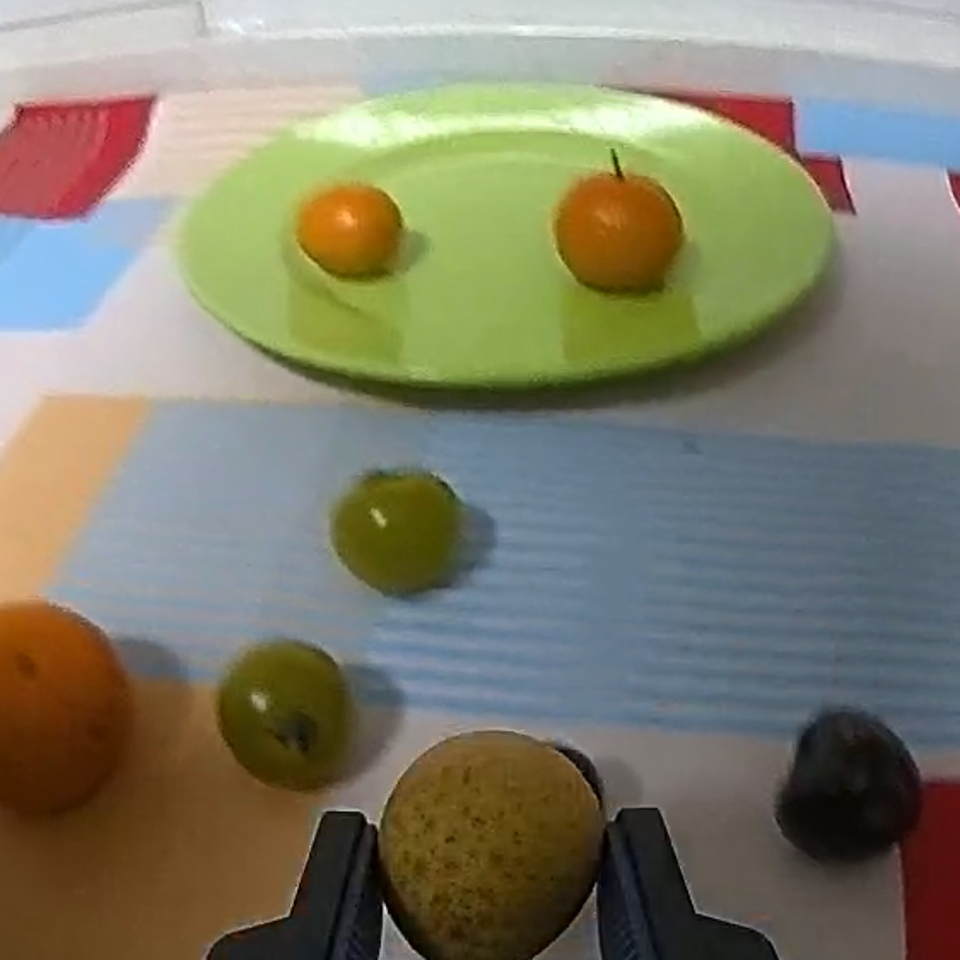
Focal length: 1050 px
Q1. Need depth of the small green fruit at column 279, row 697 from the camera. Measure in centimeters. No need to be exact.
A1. 19 centimeters

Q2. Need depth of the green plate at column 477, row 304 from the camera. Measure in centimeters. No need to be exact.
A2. 32 centimeters

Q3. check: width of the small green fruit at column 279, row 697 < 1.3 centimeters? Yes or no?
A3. No

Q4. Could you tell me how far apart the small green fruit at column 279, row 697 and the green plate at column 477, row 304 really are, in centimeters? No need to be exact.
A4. 17 centimeters

